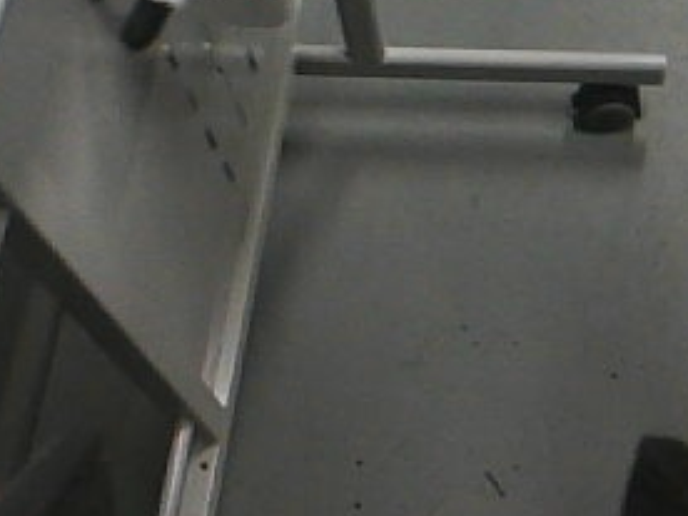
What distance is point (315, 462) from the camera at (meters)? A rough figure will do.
1.10 m

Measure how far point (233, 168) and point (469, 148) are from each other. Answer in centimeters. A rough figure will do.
53 cm

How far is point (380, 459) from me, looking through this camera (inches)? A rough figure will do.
43 in

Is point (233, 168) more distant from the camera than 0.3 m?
Yep

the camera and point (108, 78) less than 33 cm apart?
Nope

